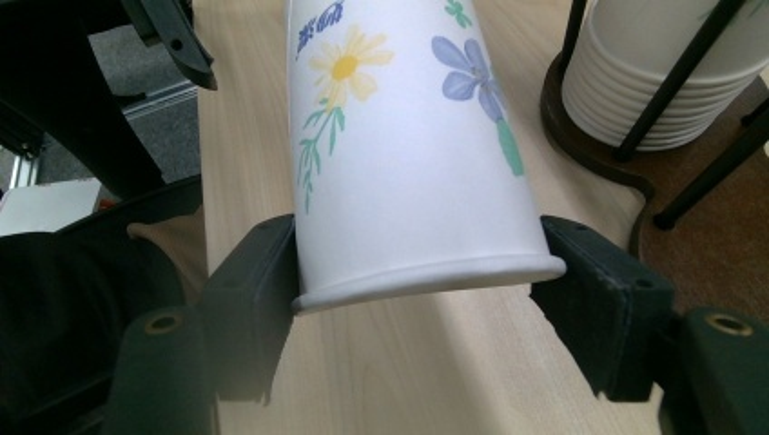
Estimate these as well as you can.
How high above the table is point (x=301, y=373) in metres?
0.000 m
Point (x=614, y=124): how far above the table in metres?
0.026 m
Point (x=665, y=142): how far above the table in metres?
0.018 m
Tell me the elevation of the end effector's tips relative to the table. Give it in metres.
0.079 m
